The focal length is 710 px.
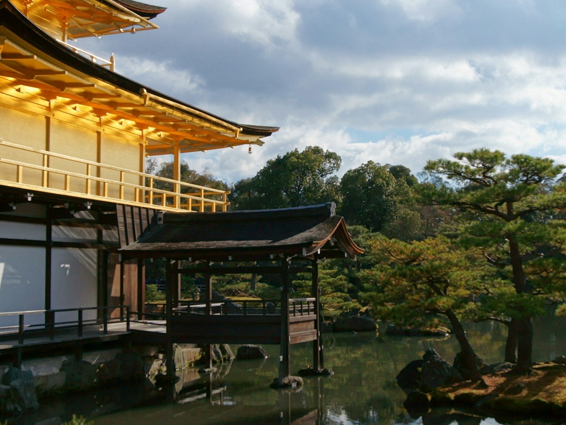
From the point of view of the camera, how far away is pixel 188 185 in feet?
60.1

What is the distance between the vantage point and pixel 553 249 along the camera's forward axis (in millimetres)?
31213

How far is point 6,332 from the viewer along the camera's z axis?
47.5 feet

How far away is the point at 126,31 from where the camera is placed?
20.7 m

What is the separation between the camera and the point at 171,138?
1987cm

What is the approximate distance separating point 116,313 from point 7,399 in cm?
524

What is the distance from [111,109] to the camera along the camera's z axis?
17.0 metres

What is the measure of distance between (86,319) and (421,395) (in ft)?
25.9

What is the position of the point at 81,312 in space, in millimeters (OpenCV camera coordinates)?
(-4323, 2148, 15381)

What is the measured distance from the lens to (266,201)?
39.4 m

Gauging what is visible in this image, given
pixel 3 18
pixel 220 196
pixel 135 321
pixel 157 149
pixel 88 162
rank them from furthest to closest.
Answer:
pixel 220 196, pixel 157 149, pixel 135 321, pixel 88 162, pixel 3 18

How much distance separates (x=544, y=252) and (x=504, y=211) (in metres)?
25.0

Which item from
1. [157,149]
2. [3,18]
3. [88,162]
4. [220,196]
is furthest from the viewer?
[220,196]

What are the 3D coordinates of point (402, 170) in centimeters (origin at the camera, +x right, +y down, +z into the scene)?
(785, -271, 4574)

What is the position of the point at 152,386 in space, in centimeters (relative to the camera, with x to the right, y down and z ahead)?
(-290, 387, 1590)

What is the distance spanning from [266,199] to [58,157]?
24577 millimetres

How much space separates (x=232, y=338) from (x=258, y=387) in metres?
1.90

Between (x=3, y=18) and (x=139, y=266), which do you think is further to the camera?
(x=139, y=266)

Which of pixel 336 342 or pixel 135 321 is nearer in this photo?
pixel 135 321

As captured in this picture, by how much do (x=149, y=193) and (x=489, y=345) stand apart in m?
12.3

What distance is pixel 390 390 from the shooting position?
15138 millimetres

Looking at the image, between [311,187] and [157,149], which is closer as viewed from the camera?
[157,149]

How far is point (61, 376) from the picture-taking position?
1455 cm
